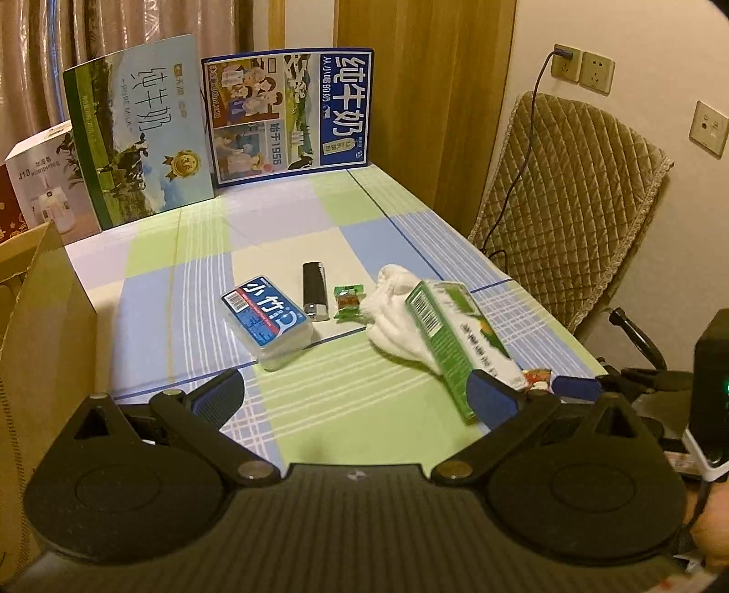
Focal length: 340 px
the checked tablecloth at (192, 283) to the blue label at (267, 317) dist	0.138 metres.
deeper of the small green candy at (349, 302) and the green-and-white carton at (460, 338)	The small green candy.
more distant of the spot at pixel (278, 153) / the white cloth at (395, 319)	The spot at pixel (278, 153).
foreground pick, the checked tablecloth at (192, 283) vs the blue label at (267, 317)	The blue label.
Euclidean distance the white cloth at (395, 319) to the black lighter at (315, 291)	0.102 metres.
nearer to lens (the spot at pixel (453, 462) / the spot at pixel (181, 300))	The spot at pixel (453, 462).
